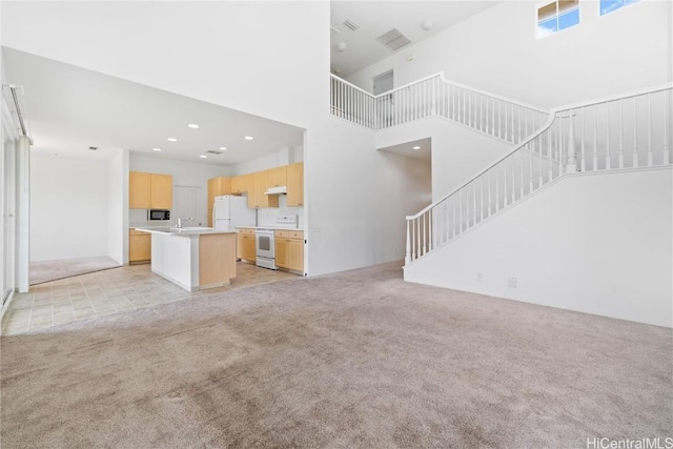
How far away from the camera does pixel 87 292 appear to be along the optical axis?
13.7ft

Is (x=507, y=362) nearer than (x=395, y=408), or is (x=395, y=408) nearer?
(x=395, y=408)

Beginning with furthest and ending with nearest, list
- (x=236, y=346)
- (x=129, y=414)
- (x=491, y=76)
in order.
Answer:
(x=491, y=76) > (x=236, y=346) > (x=129, y=414)

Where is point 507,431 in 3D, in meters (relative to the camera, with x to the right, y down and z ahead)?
(0.90, 1.09, 1.45)

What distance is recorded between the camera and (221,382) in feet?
6.21

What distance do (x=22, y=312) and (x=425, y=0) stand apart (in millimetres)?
8569

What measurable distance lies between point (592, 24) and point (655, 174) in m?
3.75

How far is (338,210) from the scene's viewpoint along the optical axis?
5.81 meters

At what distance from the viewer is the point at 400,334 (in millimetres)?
2684

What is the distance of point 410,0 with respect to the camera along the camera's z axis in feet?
19.6

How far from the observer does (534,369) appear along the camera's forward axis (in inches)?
81.0

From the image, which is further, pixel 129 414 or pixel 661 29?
pixel 661 29

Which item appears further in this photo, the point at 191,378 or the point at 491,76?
the point at 491,76

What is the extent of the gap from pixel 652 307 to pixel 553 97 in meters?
4.19

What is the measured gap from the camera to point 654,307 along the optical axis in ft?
9.71

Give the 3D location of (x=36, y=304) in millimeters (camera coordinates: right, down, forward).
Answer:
(-3916, 1042, 3602)

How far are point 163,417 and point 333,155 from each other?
5010mm

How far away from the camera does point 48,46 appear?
2830 mm

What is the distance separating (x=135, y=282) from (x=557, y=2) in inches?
373

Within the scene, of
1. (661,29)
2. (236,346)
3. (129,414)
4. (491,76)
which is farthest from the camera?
(491,76)

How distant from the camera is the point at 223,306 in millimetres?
3543

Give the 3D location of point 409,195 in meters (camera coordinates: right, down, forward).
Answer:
(2.02, -0.81, 7.64)

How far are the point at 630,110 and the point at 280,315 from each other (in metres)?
6.42
